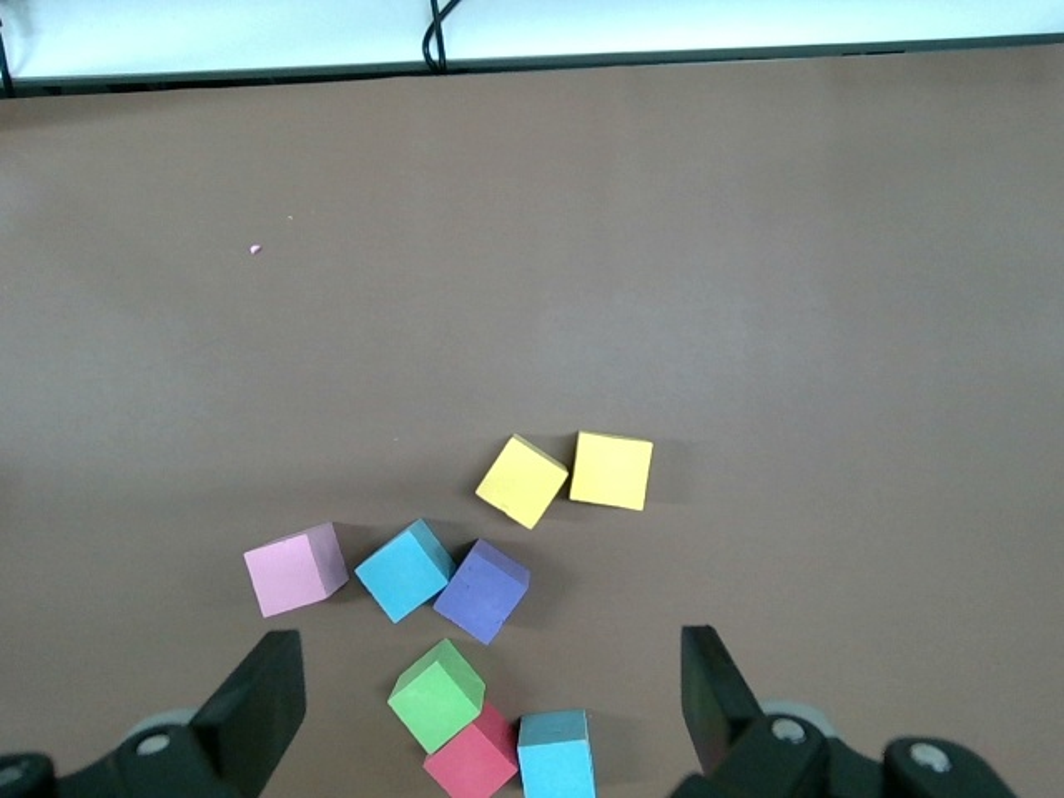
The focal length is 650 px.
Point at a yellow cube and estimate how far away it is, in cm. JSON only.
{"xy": [522, 482], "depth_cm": 55.5}
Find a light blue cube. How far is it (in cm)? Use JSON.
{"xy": [411, 566], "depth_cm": 55.9}
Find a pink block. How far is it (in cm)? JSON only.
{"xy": [296, 569], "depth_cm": 55.4}
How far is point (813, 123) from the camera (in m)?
0.610
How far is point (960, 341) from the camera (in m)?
0.604
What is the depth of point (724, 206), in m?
0.612
